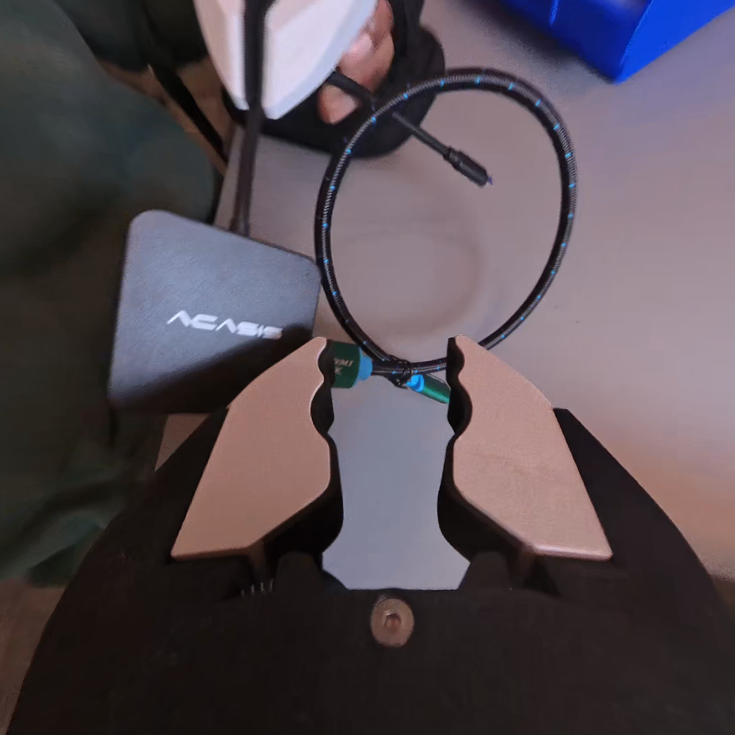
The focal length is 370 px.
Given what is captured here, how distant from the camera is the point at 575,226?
0.754 feet

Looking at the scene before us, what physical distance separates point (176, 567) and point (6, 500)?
0.826 feet

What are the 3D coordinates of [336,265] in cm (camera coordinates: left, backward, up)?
(2.2, -26.6, 7.3)

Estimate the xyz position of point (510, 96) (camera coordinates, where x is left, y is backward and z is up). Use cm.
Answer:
(-5.4, -13.4, 10.2)

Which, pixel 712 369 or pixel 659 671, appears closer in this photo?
pixel 659 671

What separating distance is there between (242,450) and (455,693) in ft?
0.193

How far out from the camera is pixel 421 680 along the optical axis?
4.4cm

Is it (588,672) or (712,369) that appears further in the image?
(712,369)

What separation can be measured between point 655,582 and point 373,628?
0.146 ft

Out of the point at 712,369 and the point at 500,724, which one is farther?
the point at 712,369

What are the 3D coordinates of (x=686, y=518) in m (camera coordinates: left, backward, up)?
(-0.161, -0.175, -0.076)

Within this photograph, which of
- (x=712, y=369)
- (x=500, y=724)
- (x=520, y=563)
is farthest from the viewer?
(x=712, y=369)

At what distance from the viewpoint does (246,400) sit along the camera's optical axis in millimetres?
98

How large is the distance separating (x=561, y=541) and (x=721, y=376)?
8.09 inches

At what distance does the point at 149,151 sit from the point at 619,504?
0.368m

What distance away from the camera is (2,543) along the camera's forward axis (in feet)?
0.790

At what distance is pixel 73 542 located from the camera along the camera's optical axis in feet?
0.877

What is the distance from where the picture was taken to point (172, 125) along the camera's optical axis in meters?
0.324

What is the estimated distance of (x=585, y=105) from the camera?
0.823 ft

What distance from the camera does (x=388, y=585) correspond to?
0.202 m

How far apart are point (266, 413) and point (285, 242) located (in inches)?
8.65

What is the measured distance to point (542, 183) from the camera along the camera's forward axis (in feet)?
0.798

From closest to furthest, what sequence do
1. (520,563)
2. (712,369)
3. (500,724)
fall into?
1. (500,724)
2. (520,563)
3. (712,369)
